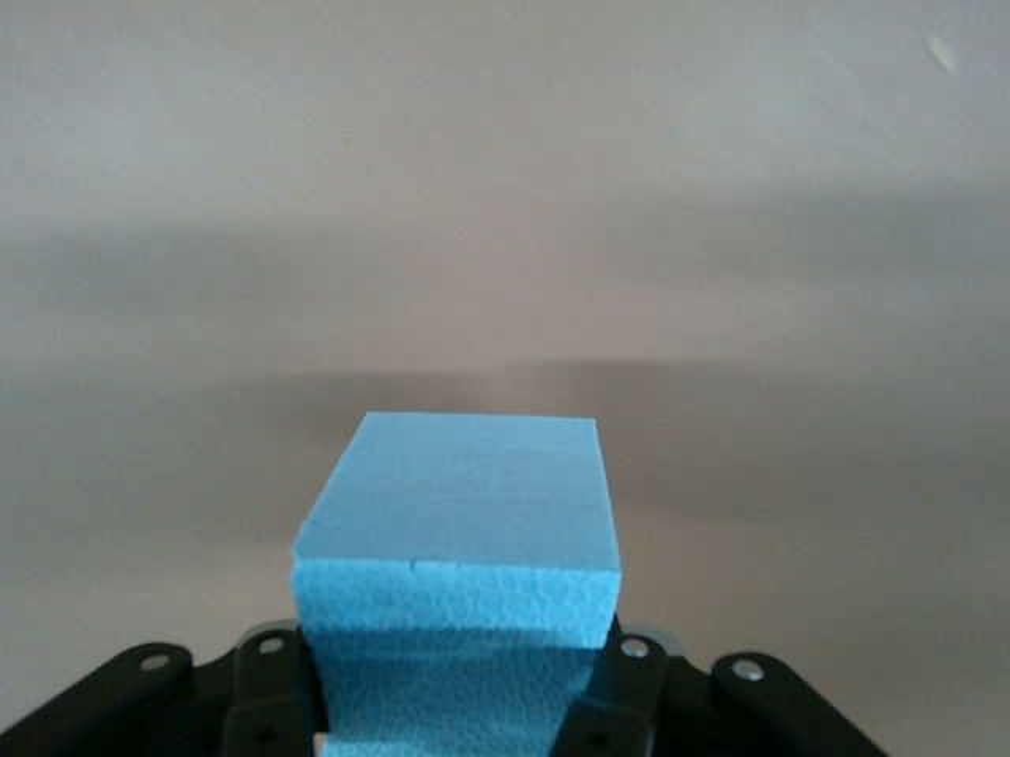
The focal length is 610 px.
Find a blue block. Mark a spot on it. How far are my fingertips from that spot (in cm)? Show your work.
Where the fingertips would meet: at (471, 616), depth ≈ 16.4 cm
Blue block: at (458, 571), depth ≈ 11.2 cm
Forward = object depth - fingertip depth = 11.2 - 16.4 = -5.2 cm
Right of the fingertips ≈ 0.1 cm
Down from the fingertips ≈ -2.8 cm
Distance = √(forward² + right² + down²) = √((-5.2)² + 0.1² + (-2.8)²) = 5.9 cm
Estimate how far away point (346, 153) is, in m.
0.20
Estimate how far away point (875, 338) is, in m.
0.22
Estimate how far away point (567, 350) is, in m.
0.22
